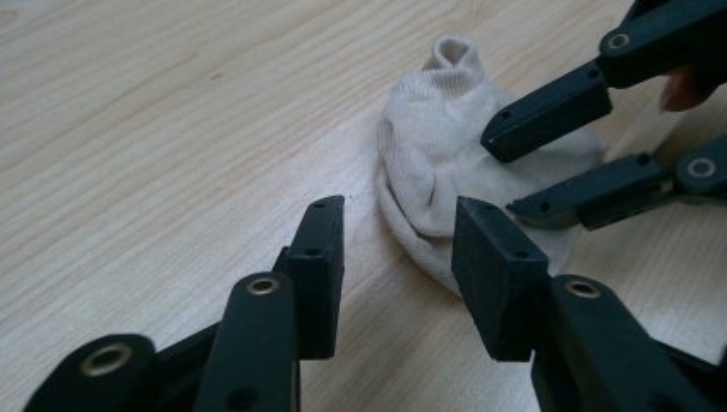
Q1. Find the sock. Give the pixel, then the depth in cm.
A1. (x=438, y=163), 13cm

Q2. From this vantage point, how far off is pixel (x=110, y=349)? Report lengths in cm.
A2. Pixel (x=110, y=349) sits about 6cm away.

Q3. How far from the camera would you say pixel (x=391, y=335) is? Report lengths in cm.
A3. It's roughly 12cm from the lens.

